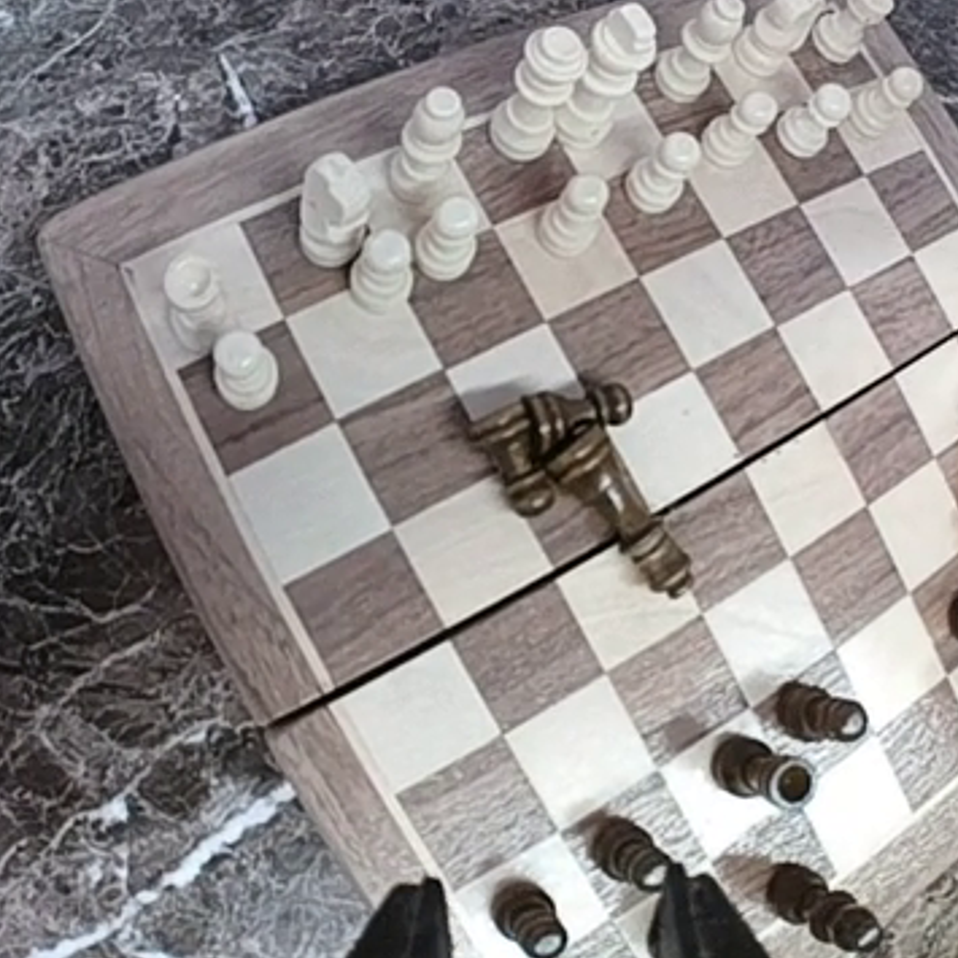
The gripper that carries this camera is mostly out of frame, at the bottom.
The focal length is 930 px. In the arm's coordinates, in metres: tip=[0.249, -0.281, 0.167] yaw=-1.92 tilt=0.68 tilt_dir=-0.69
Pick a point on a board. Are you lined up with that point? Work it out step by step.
Board: pixel (476, 686)
Spot straight below the gripper: (415, 763)
Error right in the image ~ 0.015 m
Error up in the image ~ 0.019 m
Image right, in the arm's axes = (cos(yaw), sin(yaw)) = (cos(-1.92), sin(-1.92)) = (-0.342, -0.940)
Image up, in the arm's axes = (-sin(yaw), cos(yaw)) = (0.940, -0.342)
Move = error right * image right + error up * image up = 0.015 * (-0.342, -0.940) + 0.019 * (0.940, -0.342) = (0.013, -0.021) m
Target = tip + move = (0.249, -0.281) + (0.013, -0.021) = (0.262, -0.302) m
Length of the move = sqrt(0.013**2 + (-0.021)**2) = 0.025 m
Lined up (within 0.02 m)? 0.025 >= 0.02, so no
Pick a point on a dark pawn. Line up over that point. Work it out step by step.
Dark pawn: pixel (800, 897)
Spot straight below the gripper: (415, 763)
Error right in the image ~ 0.100 m
Error up in the image ~ -0.043 m
Image right, in the arm's axes = (cos(yaw), sin(yaw)) = (cos(-1.92), sin(-1.92)) = (-0.342, -0.940)
Image up, in the arm's axes = (-sin(yaw), cos(yaw)) = (0.940, -0.342)
Move = error right * image right + error up * image up = 0.100 * (-0.342, -0.940) + (-0.043) * (0.940, -0.342) = (-0.075, -0.079) m
Target = tip + move = (0.249, -0.281) + (-0.075, -0.079) = (0.174, -0.360) m
Length of the move = sqrt((-0.075)**2 + (-0.079)**2) = 0.109 m
Already lined up (within 0.02 m)? 0.109 >= 0.02, so no
